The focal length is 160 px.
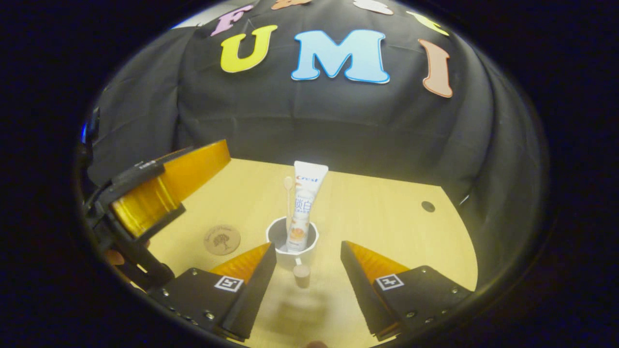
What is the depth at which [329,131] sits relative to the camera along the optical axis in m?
0.543

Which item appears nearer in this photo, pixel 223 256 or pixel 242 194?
pixel 223 256

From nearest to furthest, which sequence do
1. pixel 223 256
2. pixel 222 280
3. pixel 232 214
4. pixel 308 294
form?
pixel 222 280, pixel 308 294, pixel 223 256, pixel 232 214

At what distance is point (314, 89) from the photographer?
1.550 feet

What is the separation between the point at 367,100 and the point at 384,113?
0.244ft

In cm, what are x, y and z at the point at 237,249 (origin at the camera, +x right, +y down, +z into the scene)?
(-15.1, 16.8, 26.3)

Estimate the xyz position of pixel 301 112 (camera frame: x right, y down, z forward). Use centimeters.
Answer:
(-3.4, -27.7, 53.1)

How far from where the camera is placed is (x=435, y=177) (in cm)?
50.2

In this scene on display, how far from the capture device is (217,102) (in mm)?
566

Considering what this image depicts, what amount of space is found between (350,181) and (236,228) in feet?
1.264

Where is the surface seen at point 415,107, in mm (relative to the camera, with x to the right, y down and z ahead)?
(360, -276, 393)

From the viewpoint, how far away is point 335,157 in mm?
593

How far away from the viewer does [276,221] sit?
23.6 cm

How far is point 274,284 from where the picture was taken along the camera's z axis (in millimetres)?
205

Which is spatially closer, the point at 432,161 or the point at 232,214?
the point at 232,214

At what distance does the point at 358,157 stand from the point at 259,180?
0.369m

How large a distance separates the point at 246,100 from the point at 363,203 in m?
0.639

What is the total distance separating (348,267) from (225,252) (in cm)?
26.2

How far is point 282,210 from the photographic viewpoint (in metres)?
0.376

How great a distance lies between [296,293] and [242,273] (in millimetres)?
188

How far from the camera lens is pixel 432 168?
19.28 inches

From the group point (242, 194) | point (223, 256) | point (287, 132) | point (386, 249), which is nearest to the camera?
point (223, 256)

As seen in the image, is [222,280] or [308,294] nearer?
[222,280]
